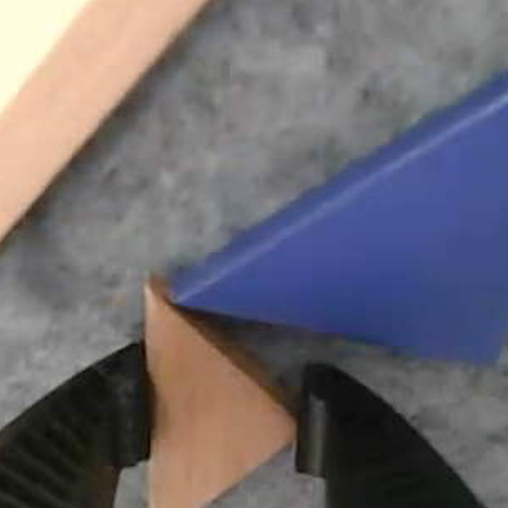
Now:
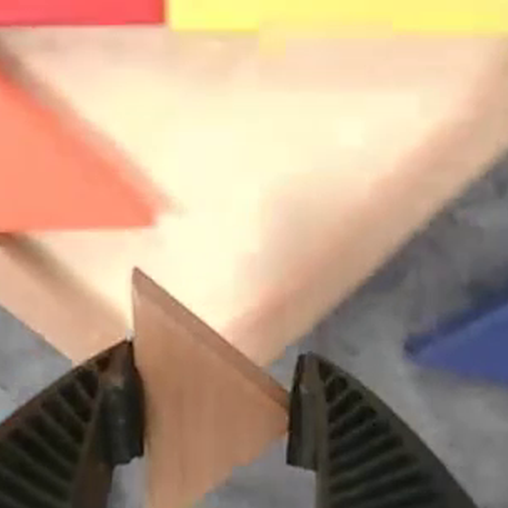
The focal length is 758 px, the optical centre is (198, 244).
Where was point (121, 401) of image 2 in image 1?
on the gripper
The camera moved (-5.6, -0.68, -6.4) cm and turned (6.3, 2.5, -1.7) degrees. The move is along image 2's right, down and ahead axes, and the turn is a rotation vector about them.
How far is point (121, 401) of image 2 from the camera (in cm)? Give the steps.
In image 1: it moves with the camera, so can't triangulate
Depth by eye ≈ 11.5 cm
